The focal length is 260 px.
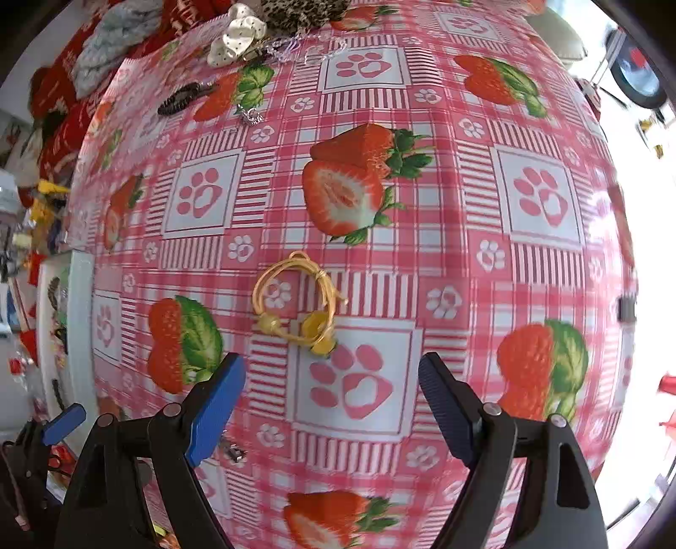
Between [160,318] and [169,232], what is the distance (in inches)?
2.80

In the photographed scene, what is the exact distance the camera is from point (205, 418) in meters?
0.069

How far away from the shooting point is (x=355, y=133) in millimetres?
155

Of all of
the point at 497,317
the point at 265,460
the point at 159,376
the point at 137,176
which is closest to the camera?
the point at 497,317

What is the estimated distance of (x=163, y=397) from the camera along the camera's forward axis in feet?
0.555

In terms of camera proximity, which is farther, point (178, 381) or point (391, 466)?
point (178, 381)

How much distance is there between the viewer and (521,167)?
0.423ft

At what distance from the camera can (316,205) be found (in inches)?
6.14

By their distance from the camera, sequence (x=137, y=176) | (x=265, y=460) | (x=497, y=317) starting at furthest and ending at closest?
1. (x=137, y=176)
2. (x=265, y=460)
3. (x=497, y=317)

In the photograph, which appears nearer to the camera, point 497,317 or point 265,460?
point 497,317

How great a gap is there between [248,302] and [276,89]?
0.185 m

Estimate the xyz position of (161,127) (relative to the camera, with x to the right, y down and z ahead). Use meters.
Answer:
(-0.196, -0.185, 0.208)

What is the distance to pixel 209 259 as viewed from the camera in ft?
0.555

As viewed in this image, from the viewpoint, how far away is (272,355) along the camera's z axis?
0.152 meters

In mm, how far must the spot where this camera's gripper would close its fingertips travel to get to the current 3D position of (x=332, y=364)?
16

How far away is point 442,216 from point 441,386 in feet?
0.320

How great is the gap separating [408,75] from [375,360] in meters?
0.216

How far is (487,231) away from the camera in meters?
0.132

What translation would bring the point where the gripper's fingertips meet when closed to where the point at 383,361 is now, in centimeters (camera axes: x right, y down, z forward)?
(2.8, 0.4, 0.9)

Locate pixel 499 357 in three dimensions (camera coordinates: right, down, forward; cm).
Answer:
(9.7, 4.0, 12.3)

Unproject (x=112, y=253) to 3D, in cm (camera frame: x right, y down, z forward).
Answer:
(-23.2, -3.7, 20.1)

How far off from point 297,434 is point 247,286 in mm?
100

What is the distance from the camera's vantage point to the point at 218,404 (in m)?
0.080

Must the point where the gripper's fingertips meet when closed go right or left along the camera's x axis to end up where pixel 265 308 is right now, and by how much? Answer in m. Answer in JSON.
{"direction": "left", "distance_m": 0.042}

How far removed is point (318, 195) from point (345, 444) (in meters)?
0.155

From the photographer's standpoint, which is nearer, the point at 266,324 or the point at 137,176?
the point at 266,324

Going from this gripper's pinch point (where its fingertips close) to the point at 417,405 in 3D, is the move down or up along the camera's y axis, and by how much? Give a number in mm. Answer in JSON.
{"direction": "down", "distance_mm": 30}
